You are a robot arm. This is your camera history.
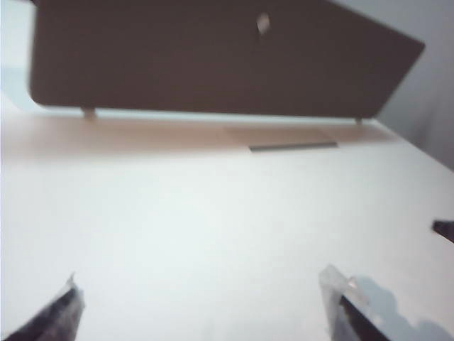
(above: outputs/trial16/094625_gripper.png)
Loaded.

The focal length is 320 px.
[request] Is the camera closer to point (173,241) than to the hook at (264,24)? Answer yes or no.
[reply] yes
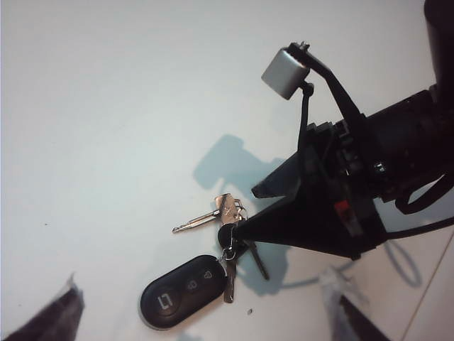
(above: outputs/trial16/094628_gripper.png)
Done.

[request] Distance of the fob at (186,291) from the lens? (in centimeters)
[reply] 23.9
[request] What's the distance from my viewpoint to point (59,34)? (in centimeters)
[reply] 37.3
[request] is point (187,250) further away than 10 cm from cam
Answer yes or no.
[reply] yes
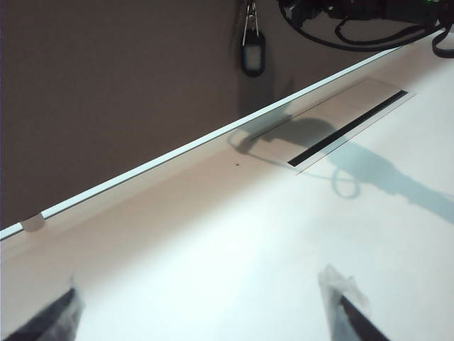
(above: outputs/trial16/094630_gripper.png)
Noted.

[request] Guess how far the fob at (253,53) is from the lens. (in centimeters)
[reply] 47.8
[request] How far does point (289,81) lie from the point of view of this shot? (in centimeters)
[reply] 58.3
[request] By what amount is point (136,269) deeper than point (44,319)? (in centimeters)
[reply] 26.2
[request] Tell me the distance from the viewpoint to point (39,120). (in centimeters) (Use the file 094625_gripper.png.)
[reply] 57.2
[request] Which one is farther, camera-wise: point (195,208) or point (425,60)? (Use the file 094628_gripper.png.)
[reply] point (425,60)
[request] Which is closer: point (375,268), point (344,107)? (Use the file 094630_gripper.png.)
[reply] point (375,268)
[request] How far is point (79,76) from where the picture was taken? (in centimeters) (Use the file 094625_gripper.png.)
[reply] 54.1
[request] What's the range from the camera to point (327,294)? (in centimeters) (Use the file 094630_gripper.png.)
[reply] 32.1
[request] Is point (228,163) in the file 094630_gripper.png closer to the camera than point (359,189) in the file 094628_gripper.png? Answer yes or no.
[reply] no
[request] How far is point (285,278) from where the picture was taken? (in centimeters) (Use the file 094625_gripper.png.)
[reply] 46.8
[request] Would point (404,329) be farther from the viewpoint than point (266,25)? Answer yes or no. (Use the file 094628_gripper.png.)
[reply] no
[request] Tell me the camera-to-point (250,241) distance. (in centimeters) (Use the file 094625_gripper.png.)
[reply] 50.3
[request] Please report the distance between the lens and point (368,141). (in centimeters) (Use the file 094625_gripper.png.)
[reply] 113.6
